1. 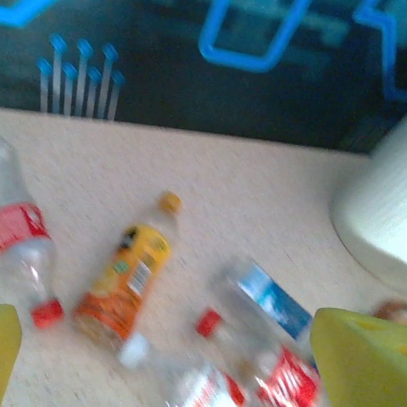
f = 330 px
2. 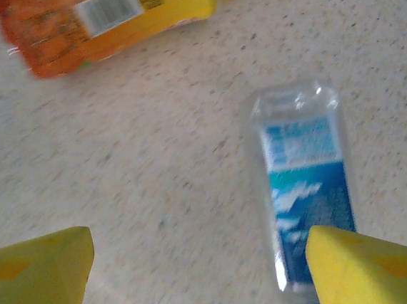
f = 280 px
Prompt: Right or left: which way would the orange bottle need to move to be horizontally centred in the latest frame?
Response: right

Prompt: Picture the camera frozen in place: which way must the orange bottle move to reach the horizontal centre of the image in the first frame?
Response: right

